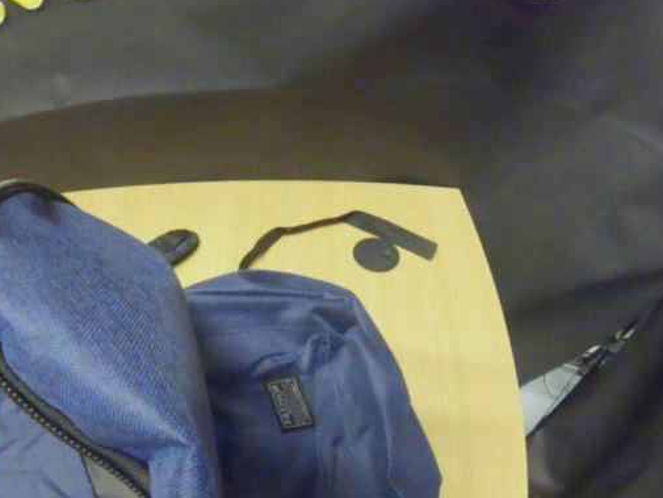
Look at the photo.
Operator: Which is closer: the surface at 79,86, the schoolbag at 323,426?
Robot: the schoolbag at 323,426
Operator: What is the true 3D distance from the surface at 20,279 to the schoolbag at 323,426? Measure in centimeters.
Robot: 29.0 cm
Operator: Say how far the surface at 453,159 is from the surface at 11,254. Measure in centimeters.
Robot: 56.8 cm
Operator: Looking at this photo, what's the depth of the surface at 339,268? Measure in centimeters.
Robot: 51.8 cm
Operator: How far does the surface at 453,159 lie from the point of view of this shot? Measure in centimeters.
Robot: 58.2 cm
